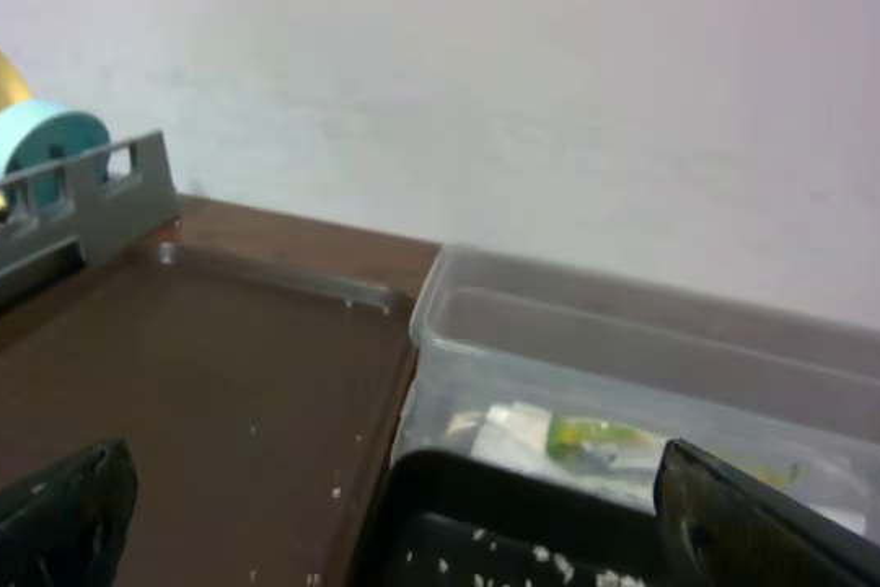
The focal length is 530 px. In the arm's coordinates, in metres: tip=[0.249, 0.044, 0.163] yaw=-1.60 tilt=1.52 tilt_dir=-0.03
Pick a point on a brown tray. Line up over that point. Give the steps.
Brown tray: at (224, 357)
Going straight down, the gripper lands: below the image
Error right in the image ≈ -0.116 m
Error up in the image ≈ 0.258 m
Image right, in the arm's axes = (cos(yaw), sin(yaw)) = (cos(-1.60), sin(-1.60)) = (-0.029, -1.000)
Image up, in the arm's axes = (-sin(yaw), cos(yaw)) = (1.000, -0.029)
Move = error right × image right + error up × image up = -0.116 × (-0.029, -1.000) + 0.258 × (1.000, -0.029) = (0.261, 0.109) m
New position = tip + move = (0.249, 0.044) + (0.261, 0.109) = (0.510, 0.153) m
Length of the move = √(0.261² + 0.109²) = 0.283 m
Lined up to begin with (within 0.02 m)? 0.283 ≥ 0.02, so no
